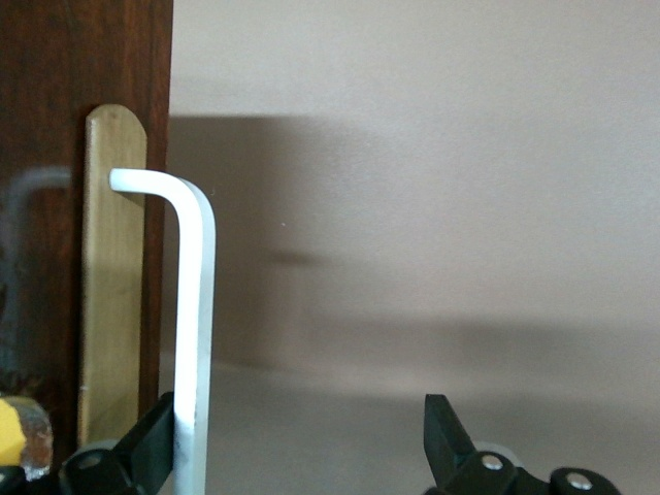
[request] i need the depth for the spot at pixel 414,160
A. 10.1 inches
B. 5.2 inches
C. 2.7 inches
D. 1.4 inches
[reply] A
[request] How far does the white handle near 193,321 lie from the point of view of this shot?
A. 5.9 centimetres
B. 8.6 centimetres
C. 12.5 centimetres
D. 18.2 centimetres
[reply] C
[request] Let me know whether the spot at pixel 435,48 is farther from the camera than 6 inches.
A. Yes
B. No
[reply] A
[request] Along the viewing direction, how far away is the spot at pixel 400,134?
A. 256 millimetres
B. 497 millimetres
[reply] A
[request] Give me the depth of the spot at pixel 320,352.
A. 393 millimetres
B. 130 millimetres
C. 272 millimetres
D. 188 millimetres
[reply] C
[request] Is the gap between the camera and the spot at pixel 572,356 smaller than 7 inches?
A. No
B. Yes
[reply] A
